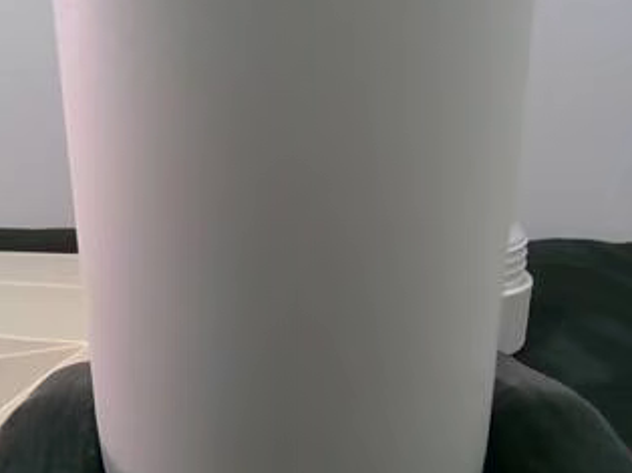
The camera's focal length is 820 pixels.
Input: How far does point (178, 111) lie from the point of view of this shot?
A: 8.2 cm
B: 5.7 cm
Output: B
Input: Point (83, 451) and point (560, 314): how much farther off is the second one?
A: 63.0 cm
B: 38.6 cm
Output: B
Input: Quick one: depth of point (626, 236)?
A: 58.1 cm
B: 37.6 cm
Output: A
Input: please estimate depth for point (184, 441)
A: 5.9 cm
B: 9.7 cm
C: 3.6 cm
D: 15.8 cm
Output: A
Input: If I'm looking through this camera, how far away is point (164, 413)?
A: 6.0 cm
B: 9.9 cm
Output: A
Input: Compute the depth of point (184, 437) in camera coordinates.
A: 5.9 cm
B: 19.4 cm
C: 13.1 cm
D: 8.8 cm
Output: A
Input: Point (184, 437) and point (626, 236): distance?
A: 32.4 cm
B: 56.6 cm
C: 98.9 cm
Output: B
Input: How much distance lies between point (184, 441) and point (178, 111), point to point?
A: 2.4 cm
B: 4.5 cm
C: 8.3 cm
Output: A
